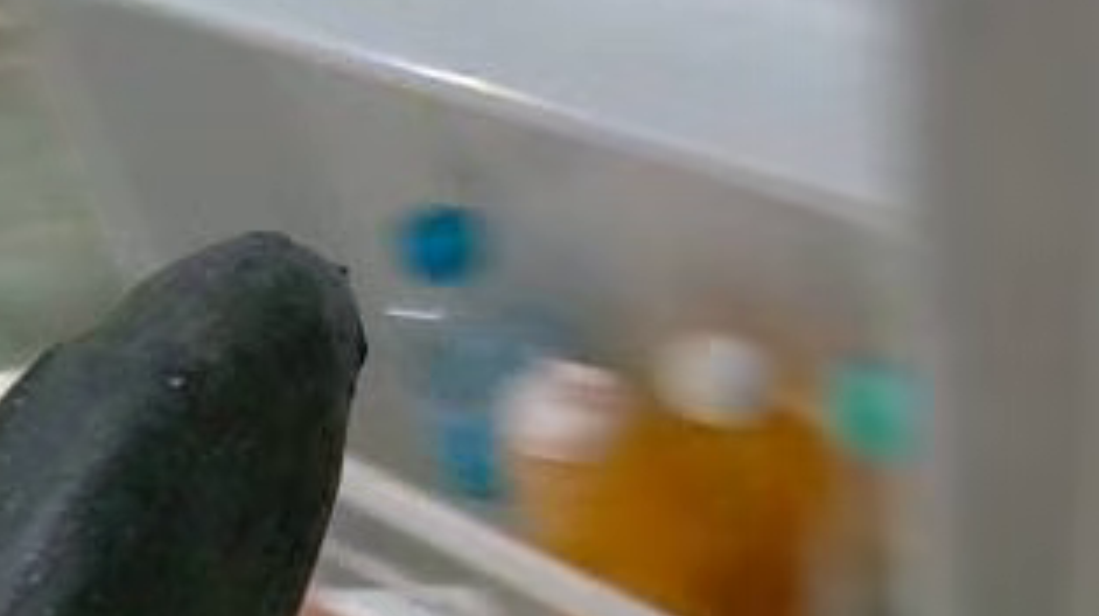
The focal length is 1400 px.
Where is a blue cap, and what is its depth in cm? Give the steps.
Pixel: (435, 239)
Opposite edges: (393, 243), (484, 243)
Apparent size = 484 − 393 = 91 px
Real size ≈ 3.5 cm
Distance from the camera = focal length × real size / apparent size = 1400 × 3.5 / 91 = 53.8 cm
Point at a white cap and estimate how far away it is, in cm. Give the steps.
Pixel: (715, 379)
Opposite edges: (714, 334), (714, 425)
Apparent size = 425 − 334 = 91 px
Real size ≈ 3.1 cm
Distance from the camera = focal length × real size / apparent size = 1400 × 3.1 / 91 = 47.7 cm
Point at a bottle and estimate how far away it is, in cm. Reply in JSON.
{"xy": [456, 344], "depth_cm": 53.5}
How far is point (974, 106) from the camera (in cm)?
27.3
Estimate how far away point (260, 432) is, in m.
0.081
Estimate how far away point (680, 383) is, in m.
0.490
